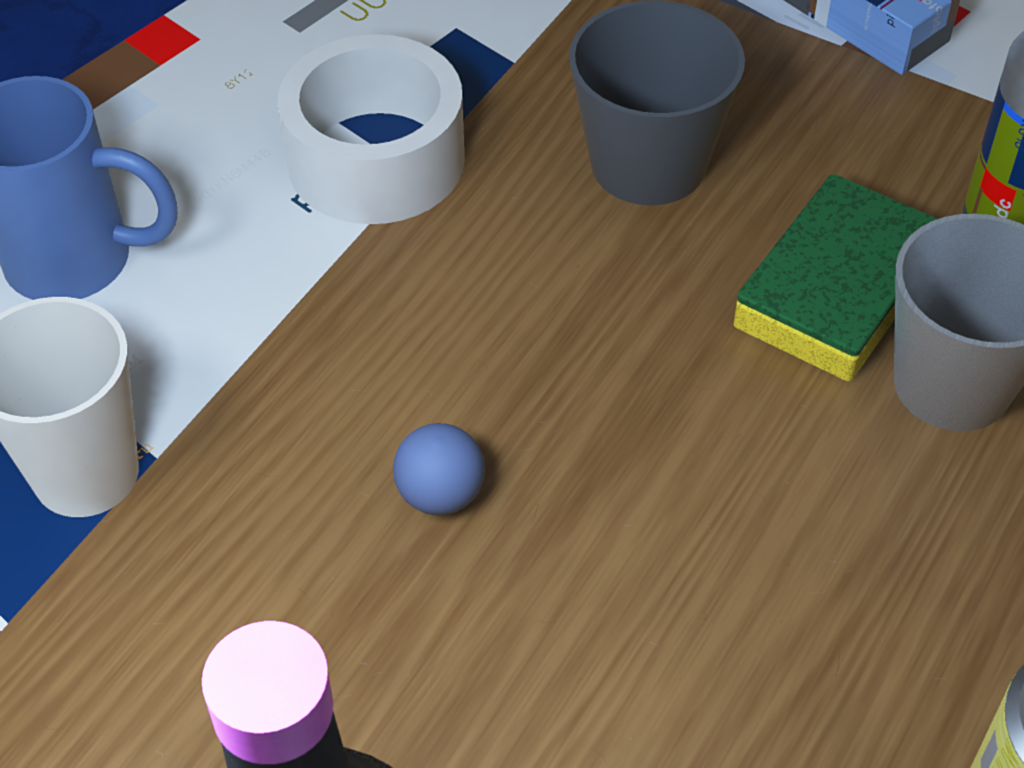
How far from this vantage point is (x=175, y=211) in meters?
0.85

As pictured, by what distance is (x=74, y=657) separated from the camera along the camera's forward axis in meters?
0.75

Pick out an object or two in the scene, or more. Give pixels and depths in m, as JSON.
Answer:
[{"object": "sponge", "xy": [831, 278], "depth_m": 0.852}]

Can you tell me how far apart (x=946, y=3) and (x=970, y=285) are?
220mm

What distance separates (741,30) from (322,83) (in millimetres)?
258

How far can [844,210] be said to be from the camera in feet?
2.89

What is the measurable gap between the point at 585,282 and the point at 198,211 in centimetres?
21.6

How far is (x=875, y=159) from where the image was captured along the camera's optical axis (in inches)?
37.09

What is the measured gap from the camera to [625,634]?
757mm

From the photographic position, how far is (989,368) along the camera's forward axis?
0.77 metres

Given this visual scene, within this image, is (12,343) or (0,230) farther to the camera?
(0,230)

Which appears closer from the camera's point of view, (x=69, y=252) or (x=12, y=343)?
(x=12, y=343)

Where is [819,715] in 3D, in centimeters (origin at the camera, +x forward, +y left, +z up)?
(73.2, -13.3, -14.3)

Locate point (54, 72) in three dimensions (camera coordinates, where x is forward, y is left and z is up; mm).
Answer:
(2254, 610, 415)

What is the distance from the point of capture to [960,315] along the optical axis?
2.772ft

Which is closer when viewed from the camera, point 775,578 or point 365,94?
point 775,578

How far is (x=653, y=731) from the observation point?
0.73 m

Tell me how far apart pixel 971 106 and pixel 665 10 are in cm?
19.5
